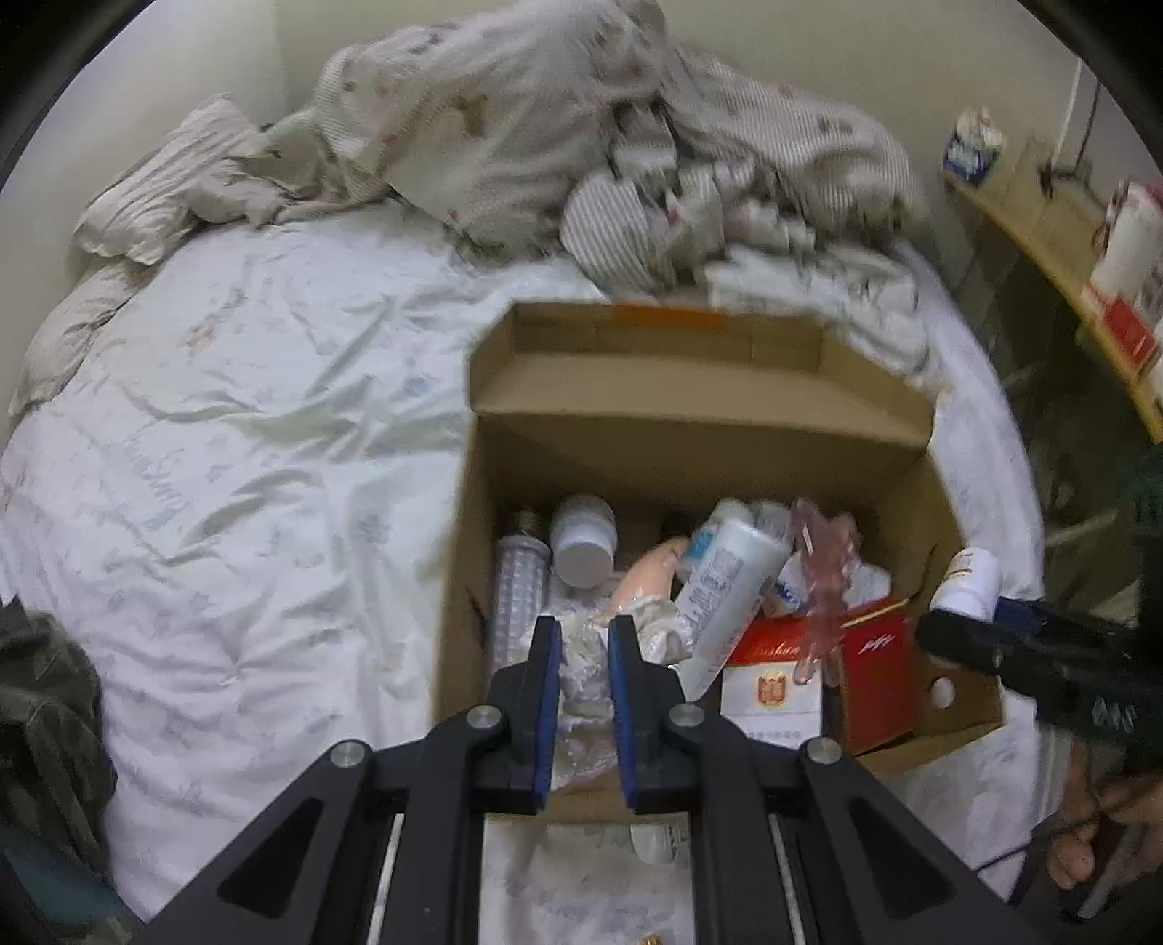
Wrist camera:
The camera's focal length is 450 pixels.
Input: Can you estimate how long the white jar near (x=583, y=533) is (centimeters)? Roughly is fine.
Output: ~6 cm
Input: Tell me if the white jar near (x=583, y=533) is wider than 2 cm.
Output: yes
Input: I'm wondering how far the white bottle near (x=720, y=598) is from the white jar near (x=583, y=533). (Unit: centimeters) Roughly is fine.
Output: ~8 cm
